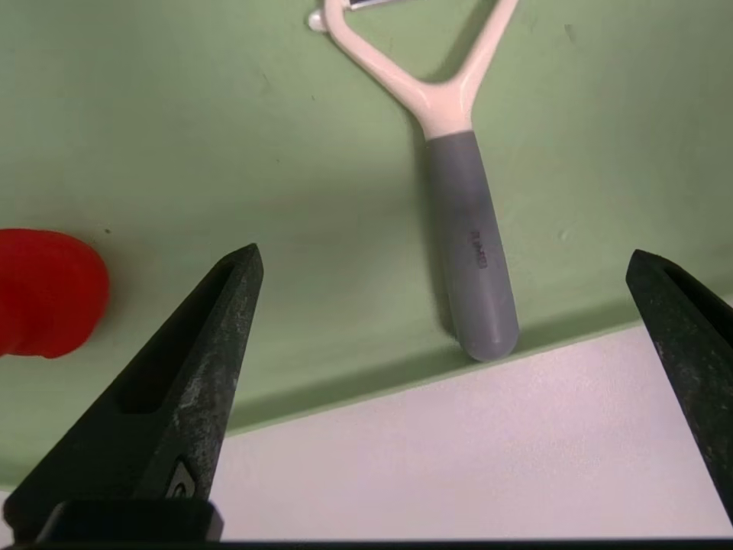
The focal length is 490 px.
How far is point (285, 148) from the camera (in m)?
0.18
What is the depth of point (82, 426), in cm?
7.2
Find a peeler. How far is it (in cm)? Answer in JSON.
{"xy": [438, 101], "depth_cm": 16.8}
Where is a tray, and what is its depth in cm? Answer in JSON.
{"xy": [159, 127], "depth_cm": 17.2}
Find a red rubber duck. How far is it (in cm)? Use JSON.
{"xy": [20, 304], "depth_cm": 15.5}
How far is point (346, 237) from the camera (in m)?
0.19
